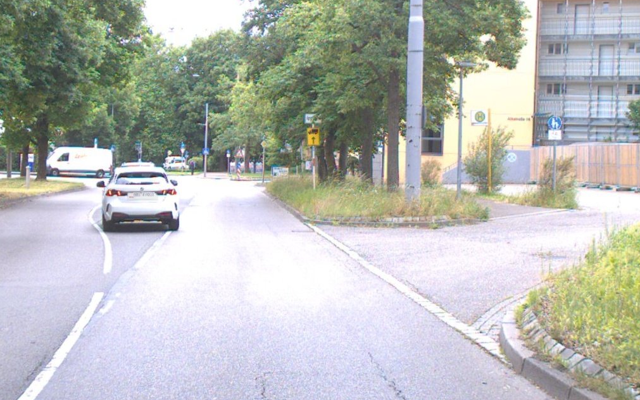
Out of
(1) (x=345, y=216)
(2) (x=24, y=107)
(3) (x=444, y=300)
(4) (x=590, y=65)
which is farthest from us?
(4) (x=590, y=65)

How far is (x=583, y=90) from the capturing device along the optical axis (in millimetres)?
72845

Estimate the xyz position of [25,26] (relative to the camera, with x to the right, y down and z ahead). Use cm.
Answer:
(-640, -359, 2173)

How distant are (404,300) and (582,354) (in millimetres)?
4620

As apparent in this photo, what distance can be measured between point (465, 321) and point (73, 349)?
4.07m

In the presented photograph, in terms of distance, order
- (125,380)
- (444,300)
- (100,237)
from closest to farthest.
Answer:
(125,380) < (444,300) < (100,237)

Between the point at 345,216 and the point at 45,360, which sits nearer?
the point at 45,360

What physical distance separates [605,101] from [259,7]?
33.0 metres

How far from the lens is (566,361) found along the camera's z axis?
746 cm

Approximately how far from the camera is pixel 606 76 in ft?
232

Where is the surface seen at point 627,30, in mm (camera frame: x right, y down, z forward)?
(20601, -10910, 69791)

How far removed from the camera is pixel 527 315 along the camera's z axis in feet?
31.5

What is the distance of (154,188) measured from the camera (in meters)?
23.1

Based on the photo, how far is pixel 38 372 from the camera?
25.1ft

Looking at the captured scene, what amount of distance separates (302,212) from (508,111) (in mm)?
43711

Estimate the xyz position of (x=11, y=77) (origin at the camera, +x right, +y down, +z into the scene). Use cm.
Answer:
(-1067, -403, 3474)

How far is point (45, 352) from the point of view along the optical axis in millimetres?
8492

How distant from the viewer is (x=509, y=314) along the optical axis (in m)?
10.4

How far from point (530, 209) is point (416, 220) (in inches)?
259

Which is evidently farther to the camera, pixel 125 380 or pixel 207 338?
pixel 207 338

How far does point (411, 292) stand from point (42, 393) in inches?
261

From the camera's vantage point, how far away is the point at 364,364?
819cm

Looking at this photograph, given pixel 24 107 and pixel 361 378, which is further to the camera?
pixel 24 107
